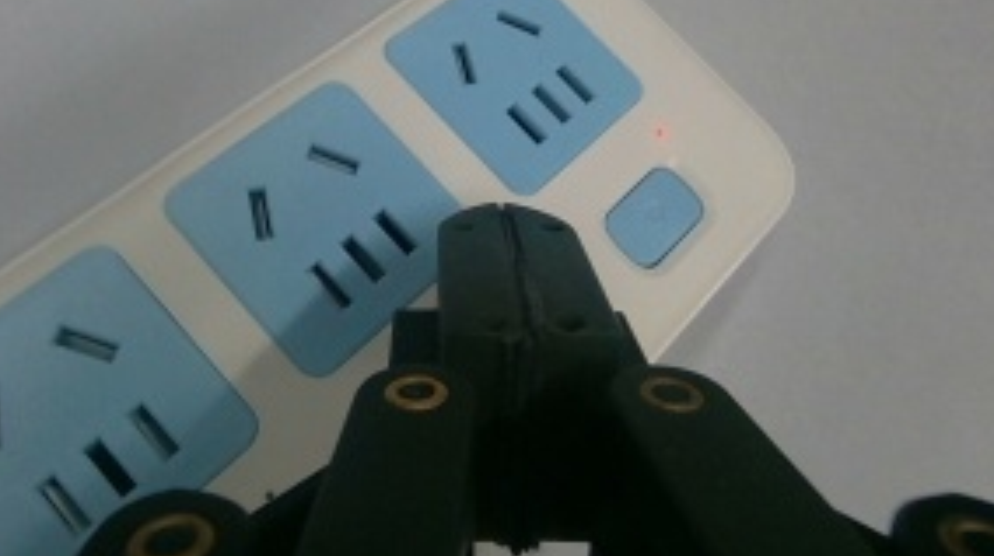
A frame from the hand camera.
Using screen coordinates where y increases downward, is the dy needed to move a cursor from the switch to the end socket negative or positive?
negative
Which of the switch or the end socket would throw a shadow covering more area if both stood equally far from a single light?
the end socket
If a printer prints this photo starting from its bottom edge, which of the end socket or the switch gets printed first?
the switch
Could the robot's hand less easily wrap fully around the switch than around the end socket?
no
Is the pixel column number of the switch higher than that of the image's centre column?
yes
